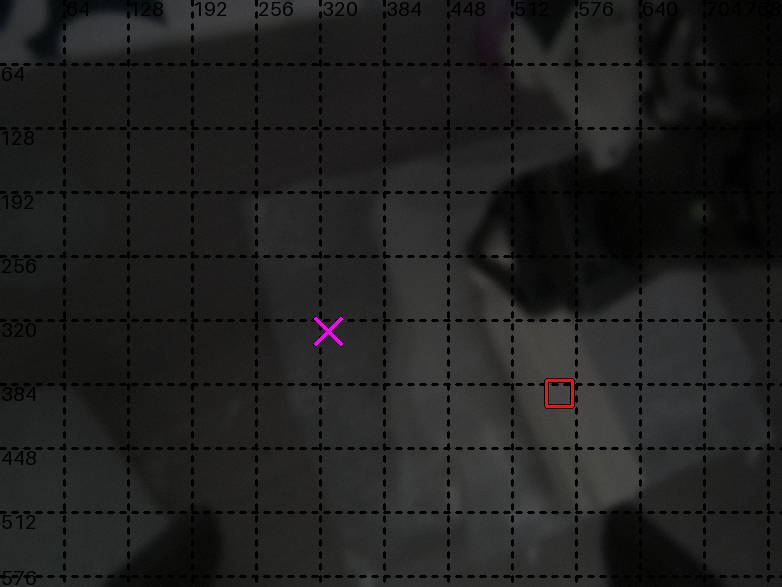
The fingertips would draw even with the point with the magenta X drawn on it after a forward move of 215 mm.
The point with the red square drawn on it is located 217 mm from the end effector's fingertips.
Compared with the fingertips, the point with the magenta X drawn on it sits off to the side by 61 mm left.
